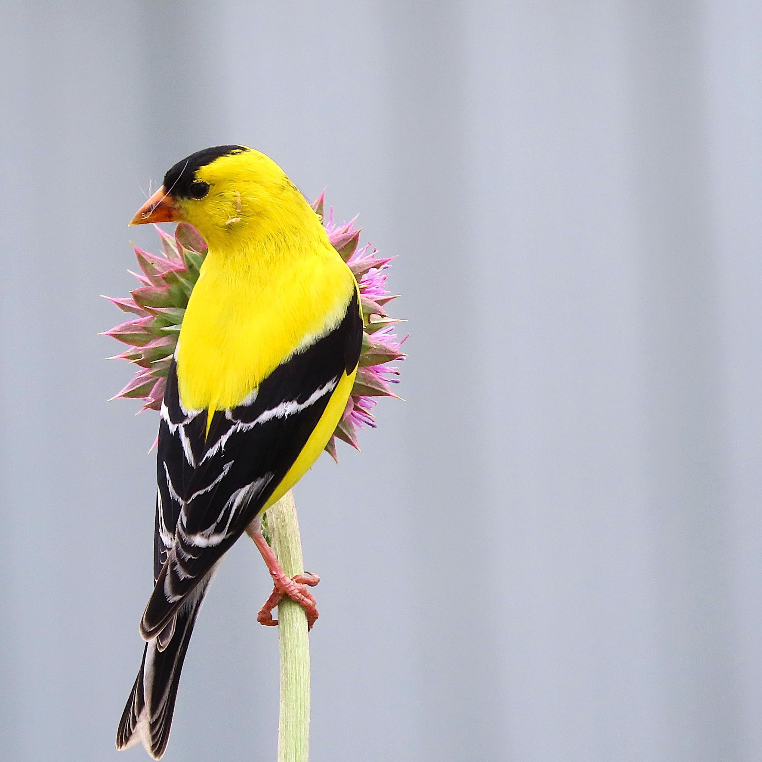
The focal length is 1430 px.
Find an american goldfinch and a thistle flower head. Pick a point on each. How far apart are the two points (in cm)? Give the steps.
American goldfinch: pixel (240, 396), depth: about 27.6 cm
Thistle flower head: pixel (176, 291), depth: about 28.2 cm
Difference in the image plane: about 2.4 cm
Depth difference = 28.2 - 27.6 = 0.6 cm
Total distance = sqrt(difference in the image plane^2 + depth difference^2) = sqrt(2.4^2 + 0.6^2) = 2.5 cm
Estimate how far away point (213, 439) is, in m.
0.273
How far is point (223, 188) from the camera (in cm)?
27.0
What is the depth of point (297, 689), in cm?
23.7
